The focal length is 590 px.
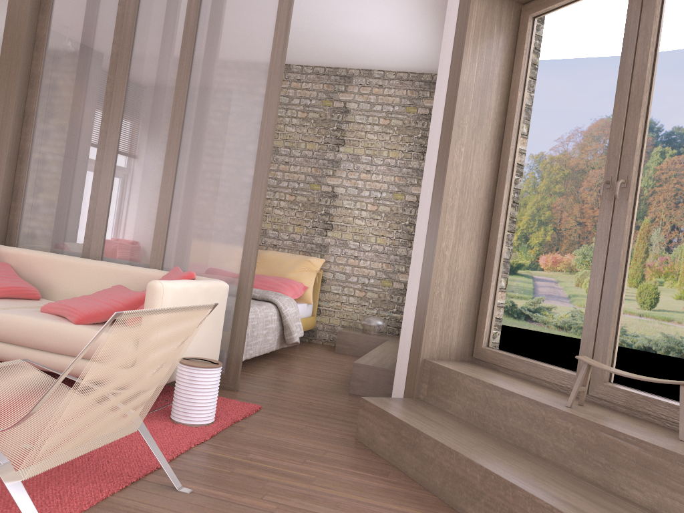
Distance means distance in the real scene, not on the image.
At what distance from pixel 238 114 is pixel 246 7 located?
767 mm

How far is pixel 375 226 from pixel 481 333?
3.28m

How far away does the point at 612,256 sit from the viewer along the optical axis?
9.50 feet

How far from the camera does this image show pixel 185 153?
4261 mm

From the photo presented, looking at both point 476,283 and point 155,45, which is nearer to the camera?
point 476,283

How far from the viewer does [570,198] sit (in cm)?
320

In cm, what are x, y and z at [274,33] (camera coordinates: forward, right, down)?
(413, -47, -156)

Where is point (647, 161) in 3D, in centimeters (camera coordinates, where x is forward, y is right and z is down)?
(281, 145, -45)

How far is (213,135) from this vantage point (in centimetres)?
422

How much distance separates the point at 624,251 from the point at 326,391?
244 centimetres

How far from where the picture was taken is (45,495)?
211 centimetres

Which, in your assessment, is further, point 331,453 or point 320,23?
point 320,23

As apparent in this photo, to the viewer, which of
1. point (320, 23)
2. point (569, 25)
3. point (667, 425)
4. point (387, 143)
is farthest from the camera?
point (387, 143)

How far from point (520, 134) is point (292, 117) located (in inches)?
156

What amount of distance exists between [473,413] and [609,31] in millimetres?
2128

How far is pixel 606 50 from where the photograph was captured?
3116mm

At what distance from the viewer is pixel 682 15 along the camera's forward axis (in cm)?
275

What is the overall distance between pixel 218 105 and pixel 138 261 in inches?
50.4

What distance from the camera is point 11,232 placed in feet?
15.3

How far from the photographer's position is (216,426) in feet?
10.5

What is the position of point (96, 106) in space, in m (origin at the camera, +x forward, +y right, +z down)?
(4.55, -1.89, -1.15)

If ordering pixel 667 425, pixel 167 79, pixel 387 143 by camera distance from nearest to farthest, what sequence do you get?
pixel 667 425 → pixel 167 79 → pixel 387 143

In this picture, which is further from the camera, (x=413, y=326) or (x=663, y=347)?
(x=413, y=326)
